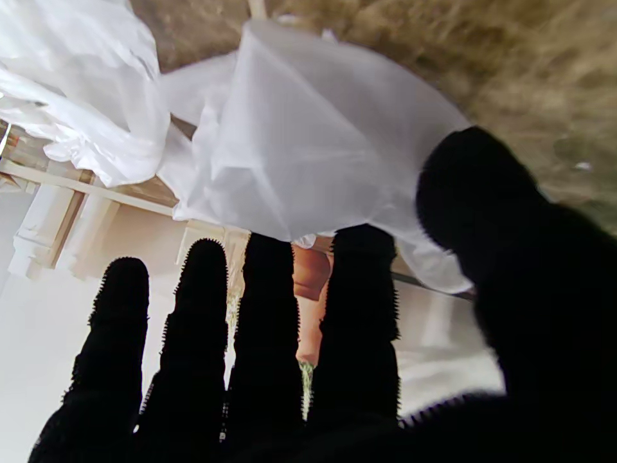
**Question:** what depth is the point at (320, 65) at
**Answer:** Maybe 87 millimeters.

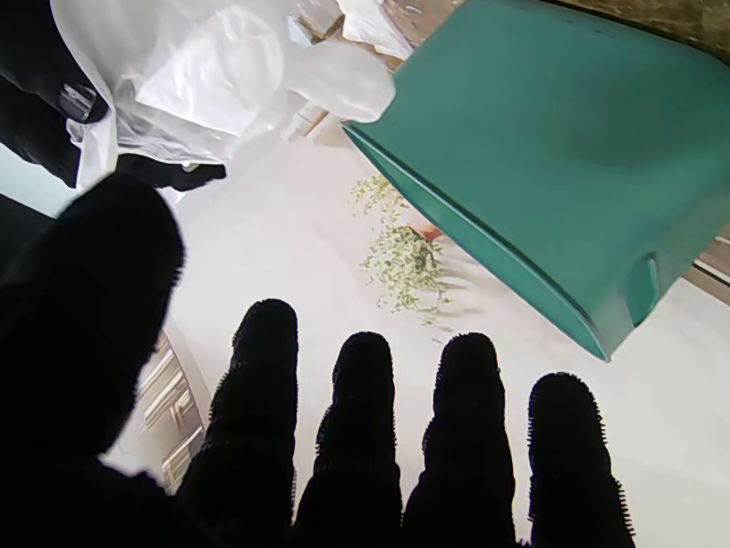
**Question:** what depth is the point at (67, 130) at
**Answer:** Maybe 209 millimeters.

